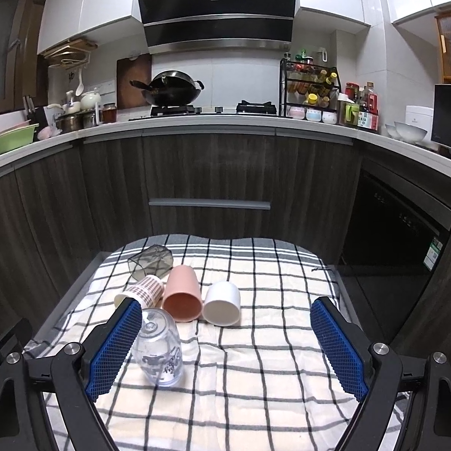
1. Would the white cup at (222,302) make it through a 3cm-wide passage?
No
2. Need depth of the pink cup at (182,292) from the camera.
Maybe 39.5cm.
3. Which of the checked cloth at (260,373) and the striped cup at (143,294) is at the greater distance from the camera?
It's the striped cup.
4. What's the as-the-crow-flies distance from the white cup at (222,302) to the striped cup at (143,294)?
I get 14.6cm.
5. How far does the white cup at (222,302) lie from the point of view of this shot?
Looks like 39.0cm.
